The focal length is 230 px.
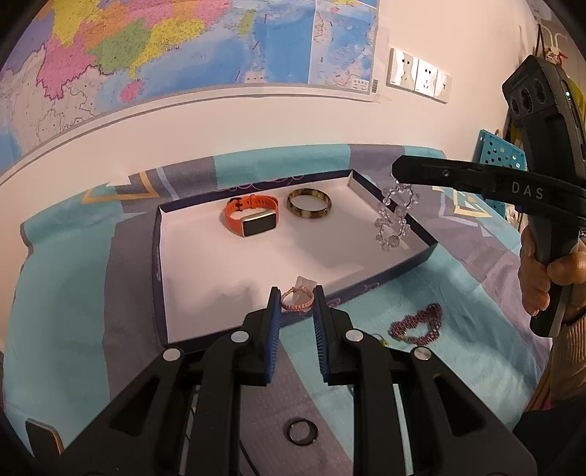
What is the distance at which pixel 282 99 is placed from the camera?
314mm

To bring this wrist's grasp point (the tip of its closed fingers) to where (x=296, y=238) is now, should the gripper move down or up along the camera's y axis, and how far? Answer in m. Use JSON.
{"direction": "up", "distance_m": 0.031}

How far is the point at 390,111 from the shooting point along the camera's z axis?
0.40 m

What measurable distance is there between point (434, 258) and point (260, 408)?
0.26m

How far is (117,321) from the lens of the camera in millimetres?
155

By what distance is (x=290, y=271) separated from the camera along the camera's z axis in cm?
22.5

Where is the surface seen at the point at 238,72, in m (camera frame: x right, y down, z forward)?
(-0.083, -0.239, 0.257)

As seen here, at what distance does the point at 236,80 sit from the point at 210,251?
0.25 metres

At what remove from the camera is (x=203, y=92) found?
25.8 centimetres

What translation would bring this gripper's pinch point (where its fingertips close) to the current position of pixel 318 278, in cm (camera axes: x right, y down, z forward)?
(2.4, 0.8, 9.1)

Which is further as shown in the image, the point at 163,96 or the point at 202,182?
the point at 202,182

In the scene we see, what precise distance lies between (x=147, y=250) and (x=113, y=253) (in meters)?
0.05

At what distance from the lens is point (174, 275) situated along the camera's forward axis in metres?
0.20

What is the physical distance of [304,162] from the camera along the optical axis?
1.250 feet

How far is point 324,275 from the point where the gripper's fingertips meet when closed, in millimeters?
99

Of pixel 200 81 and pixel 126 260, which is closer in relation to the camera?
pixel 126 260

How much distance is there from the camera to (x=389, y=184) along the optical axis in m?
0.38

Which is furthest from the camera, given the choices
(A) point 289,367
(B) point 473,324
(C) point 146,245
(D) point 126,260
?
(C) point 146,245

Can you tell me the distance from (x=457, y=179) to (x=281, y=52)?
0.31 metres

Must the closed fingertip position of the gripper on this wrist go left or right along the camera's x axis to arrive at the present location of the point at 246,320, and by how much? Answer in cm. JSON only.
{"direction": "left", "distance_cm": 2.1}

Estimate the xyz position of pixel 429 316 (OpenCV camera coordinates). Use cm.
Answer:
(13.7, 8.3, 19.0)

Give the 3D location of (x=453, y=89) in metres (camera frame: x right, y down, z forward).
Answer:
(0.443, -0.408, 0.409)

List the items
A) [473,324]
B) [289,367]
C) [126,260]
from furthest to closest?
[126,260] → [473,324] → [289,367]

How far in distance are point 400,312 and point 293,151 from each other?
299 millimetres

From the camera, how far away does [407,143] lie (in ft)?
1.57

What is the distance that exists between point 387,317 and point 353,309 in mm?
35

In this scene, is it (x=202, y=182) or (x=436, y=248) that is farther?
(x=202, y=182)
